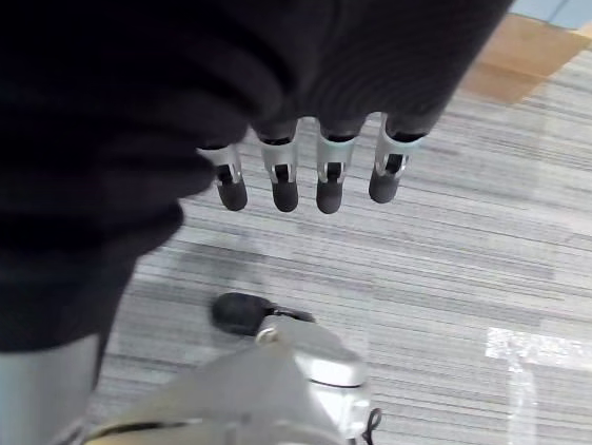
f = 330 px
From where this photo was taken, how far away is the spot at (464, 443), in centimetres?
=> 58.2
Please identify which of the spot at (587, 354) and the spot at (561, 123) is nearest the camera.
=> spot at (587, 354)
whether the spot at (71, 281) is farther from the viewer than the spot at (504, 434)
=> No
distance camera the spot at (497, 403)
In centimetres, please.
=> 61.1
What distance separates the spot at (470, 230) from the camera, in centimetres?
=> 69.0
